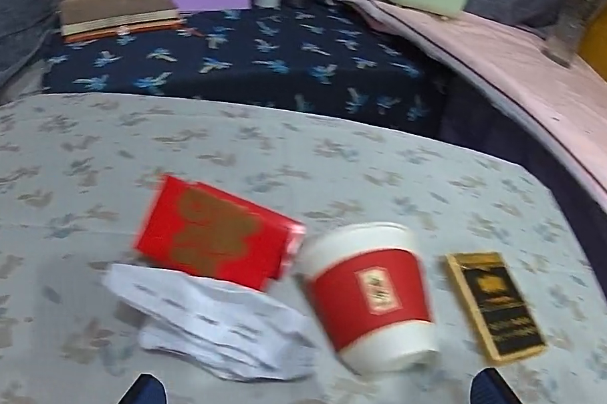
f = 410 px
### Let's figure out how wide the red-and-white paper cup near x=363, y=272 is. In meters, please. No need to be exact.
Approximately 0.07 m

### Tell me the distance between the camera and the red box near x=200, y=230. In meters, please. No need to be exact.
Approximately 0.25 m

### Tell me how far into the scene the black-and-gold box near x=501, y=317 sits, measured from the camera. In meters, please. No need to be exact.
Approximately 0.27 m

